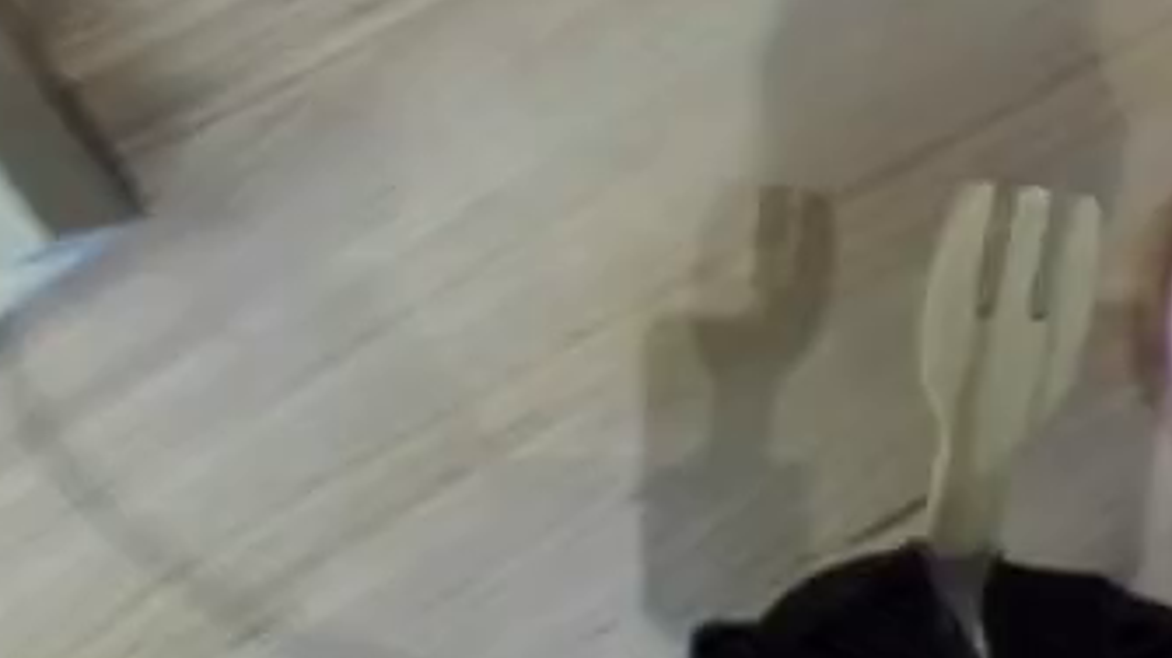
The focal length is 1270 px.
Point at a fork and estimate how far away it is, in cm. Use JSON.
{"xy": [1012, 288], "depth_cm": 19.6}
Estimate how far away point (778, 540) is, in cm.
27.5
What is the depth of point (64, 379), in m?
0.262
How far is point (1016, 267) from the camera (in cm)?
19.6
